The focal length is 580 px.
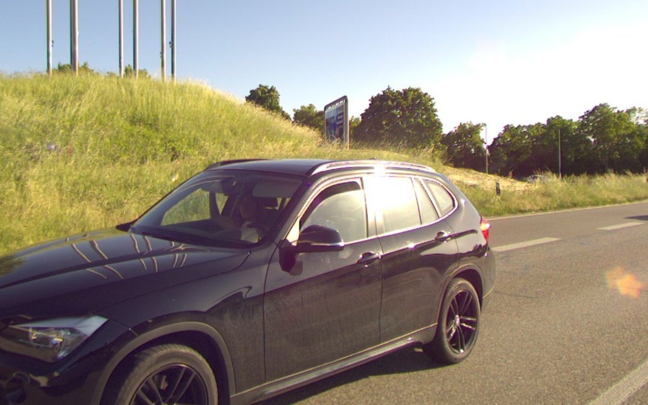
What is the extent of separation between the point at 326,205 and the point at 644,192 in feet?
102

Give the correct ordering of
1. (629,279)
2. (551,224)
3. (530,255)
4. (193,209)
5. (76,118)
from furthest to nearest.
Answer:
1. (76,118)
2. (551,224)
3. (530,255)
4. (629,279)
5. (193,209)

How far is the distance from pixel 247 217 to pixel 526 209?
1759 centimetres

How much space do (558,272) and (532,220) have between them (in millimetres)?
8397

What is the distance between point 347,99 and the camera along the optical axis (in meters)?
57.2

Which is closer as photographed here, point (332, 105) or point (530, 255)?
point (530, 255)

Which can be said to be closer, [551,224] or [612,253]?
[612,253]

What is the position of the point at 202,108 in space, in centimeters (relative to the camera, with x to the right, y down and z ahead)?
(-587, -434, 2726)

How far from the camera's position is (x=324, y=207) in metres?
4.38

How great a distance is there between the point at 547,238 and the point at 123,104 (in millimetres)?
18905

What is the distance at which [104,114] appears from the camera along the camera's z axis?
22266mm

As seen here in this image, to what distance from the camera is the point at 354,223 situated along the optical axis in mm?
4210

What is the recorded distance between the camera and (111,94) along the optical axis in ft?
83.8

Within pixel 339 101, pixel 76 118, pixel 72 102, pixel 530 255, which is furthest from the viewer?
pixel 339 101

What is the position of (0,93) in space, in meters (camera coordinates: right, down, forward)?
(-13.20, -4.29, 21.72)

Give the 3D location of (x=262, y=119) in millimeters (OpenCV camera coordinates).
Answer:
(-3469, -4429, 31815)

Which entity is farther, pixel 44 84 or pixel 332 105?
pixel 332 105

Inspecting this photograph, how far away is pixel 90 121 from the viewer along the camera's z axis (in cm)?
2162

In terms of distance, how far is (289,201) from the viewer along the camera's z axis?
483 centimetres

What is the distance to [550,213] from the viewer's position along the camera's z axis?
1954cm

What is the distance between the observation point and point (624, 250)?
1120cm

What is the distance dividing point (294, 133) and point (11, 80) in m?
14.5

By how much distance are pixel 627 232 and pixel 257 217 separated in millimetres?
11731
